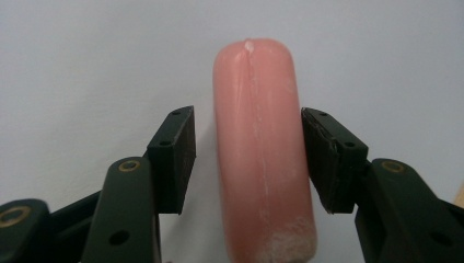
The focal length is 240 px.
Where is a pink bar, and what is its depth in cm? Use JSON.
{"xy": [268, 219], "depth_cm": 7.2}
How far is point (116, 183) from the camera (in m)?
0.064
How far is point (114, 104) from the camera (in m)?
0.130
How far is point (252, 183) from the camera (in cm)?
7.5
